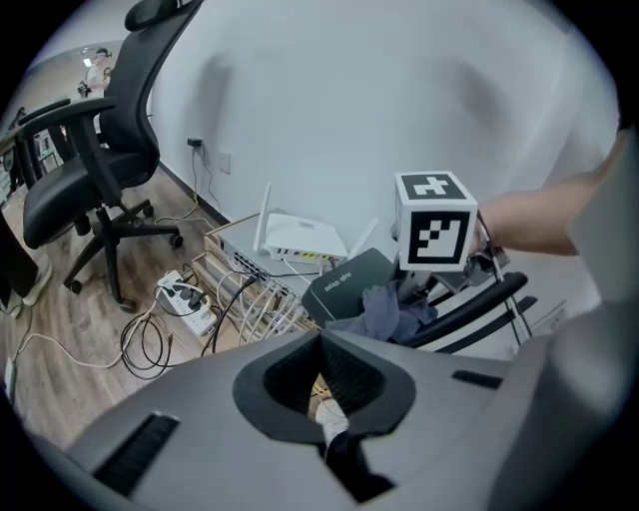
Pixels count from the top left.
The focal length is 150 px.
**Question:** Estimate the true distance between the spot at pixel <316, 128> and the spot at pixel <374, 156>.
**Answer:** Estimated: 17.6cm.

**Question:** How far off is the spot at pixel <346, 134> from whoever took this picture?
**Answer:** Estimated at 31.3cm.

**Question:** Find which of the spot at pixel <316, 128> and the spot at pixel <272, 272> lies farther from the camera.
**Answer:** My answer is the spot at pixel <316, 128>.

**Question:** Which of the two, the spot at pixel <261, 253> or the spot at pixel <309, 155>, is further from the camera?
**Answer:** the spot at pixel <309, 155>

**Question:** Looking at this photo, what's the depth of the spot at pixel <236, 212>?
**Answer:** That's 65.2cm.

